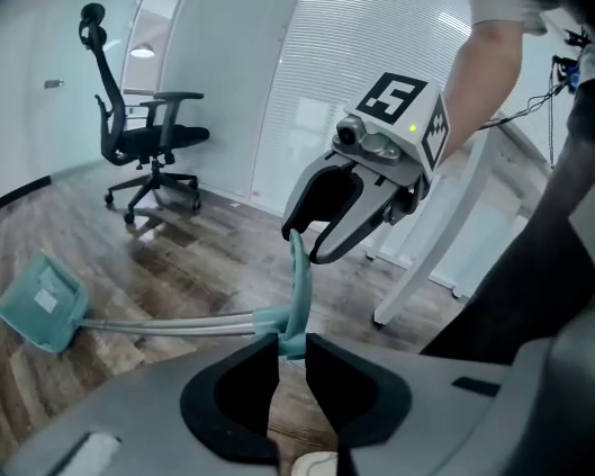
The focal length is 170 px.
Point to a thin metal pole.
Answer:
(168, 325)

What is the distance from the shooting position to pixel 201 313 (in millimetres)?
455

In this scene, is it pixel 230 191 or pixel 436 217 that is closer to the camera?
pixel 436 217

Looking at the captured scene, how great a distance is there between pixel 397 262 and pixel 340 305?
0.683 metres

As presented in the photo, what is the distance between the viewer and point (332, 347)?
76 millimetres

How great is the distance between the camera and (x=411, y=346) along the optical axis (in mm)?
551

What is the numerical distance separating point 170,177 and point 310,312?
127.1 cm

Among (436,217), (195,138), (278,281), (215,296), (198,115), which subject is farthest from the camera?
(198,115)

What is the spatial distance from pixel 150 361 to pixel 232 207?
985 millimetres

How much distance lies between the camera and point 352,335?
540mm

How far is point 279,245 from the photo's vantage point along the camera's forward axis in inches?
34.84

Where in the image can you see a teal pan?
[37,301]

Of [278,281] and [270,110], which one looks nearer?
[278,281]

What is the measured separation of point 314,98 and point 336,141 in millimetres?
992

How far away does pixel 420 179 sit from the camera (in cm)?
12.6

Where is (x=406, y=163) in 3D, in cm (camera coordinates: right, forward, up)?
(9.4, 12.9, 6.5)

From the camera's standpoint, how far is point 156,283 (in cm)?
48.1

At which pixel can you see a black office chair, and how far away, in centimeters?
(145,134), 60.9 centimeters

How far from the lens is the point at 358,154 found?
15.8 centimetres

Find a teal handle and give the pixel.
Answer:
(297, 286)

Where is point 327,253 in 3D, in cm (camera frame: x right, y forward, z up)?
(2.7, 14.8, -1.4)
